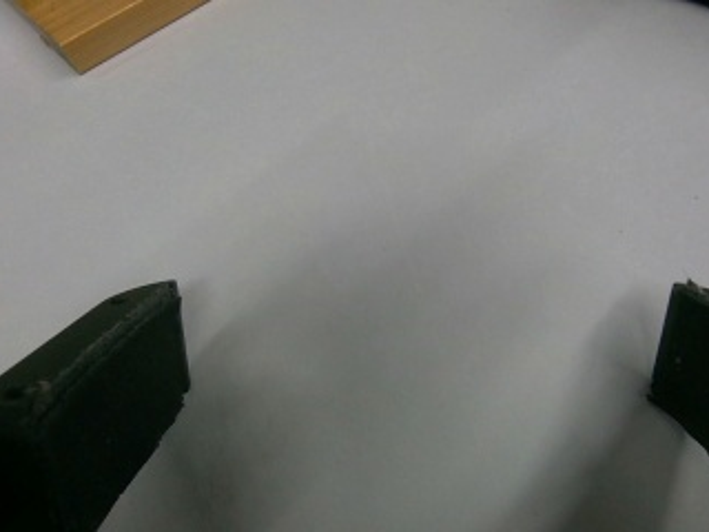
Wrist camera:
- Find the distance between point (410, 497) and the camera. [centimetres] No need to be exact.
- About 9 cm.
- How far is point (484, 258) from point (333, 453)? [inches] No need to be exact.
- It's about 2 in.
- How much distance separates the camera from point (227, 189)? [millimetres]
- 123 mm.
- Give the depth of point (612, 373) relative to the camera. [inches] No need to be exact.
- Around 4 in.
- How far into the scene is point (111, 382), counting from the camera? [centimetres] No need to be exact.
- Roughly 7 cm from the viewpoint.
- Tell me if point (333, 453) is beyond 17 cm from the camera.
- no
